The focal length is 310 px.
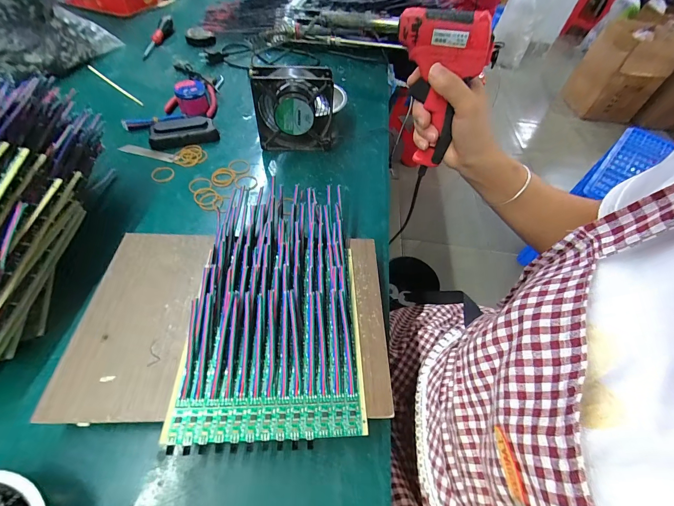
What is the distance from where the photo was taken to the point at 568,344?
0.184 m

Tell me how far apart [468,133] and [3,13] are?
766mm

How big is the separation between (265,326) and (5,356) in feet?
0.822

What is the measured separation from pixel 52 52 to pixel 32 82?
1.202 feet

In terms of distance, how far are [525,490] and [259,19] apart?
3.118 ft

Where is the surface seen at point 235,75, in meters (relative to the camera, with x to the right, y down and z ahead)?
(-0.219, -0.381, 0.662)

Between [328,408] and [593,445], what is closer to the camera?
[593,445]

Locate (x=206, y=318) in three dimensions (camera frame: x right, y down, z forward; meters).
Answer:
(-0.129, 0.064, 0.303)

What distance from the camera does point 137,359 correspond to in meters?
0.282

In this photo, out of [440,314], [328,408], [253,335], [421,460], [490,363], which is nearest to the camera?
[490,363]

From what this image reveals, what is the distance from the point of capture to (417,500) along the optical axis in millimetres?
333

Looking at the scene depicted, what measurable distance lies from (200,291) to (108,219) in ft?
0.702

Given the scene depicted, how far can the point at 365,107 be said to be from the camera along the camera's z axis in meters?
0.623

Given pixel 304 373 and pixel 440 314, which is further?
pixel 440 314

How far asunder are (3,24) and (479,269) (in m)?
1.572

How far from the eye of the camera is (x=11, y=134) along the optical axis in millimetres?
298

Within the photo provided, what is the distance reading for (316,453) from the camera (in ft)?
0.895

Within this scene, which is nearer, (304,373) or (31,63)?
(304,373)

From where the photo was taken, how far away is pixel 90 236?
0.396 metres

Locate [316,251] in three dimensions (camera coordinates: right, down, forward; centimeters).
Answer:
(-2.4, -0.1, 36.8)

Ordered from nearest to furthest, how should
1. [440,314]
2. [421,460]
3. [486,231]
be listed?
[421,460]
[440,314]
[486,231]

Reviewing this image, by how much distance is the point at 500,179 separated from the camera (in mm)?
356

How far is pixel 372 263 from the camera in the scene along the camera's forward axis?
366 mm
